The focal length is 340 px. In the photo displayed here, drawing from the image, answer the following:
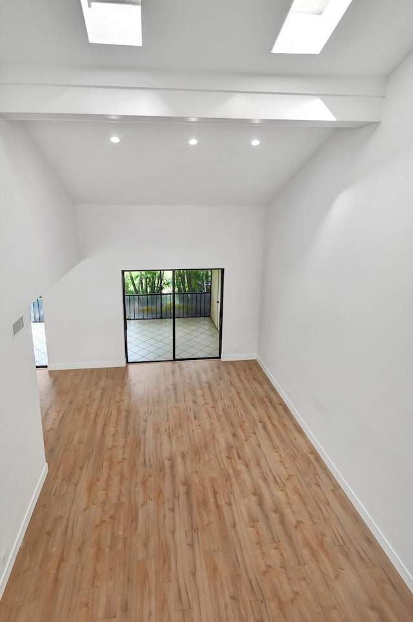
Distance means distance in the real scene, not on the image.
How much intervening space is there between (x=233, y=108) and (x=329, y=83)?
0.83 meters

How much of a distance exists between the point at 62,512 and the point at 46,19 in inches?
156

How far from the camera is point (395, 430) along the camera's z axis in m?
2.82

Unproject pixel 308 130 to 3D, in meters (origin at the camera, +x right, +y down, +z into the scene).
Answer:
(1.10, -1.93, 3.69)

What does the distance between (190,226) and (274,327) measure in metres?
2.27

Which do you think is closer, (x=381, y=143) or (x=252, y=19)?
(x=252, y=19)

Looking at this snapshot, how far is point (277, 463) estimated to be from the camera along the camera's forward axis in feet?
13.1

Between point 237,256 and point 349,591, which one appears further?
point 237,256

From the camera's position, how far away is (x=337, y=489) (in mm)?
3609

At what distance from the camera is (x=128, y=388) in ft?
18.5

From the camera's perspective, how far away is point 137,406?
5137mm

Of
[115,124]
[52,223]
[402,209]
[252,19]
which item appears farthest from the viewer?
[52,223]

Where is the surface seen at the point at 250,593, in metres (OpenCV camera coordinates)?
(0.34, 2.17, 2.63)

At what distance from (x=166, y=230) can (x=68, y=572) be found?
4739 mm

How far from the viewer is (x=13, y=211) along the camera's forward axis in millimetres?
2904

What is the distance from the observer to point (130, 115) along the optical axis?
2.75m

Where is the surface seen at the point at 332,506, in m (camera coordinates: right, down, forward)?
(1.25, 1.93, 3.41)

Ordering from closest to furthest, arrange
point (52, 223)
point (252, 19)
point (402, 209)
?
point (252, 19) → point (402, 209) → point (52, 223)

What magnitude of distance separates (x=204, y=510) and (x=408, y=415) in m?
2.06

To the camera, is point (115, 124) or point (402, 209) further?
point (115, 124)

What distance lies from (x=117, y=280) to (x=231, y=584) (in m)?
4.62

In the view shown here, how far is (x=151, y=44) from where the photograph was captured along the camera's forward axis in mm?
2438

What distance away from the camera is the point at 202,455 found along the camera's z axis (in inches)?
161
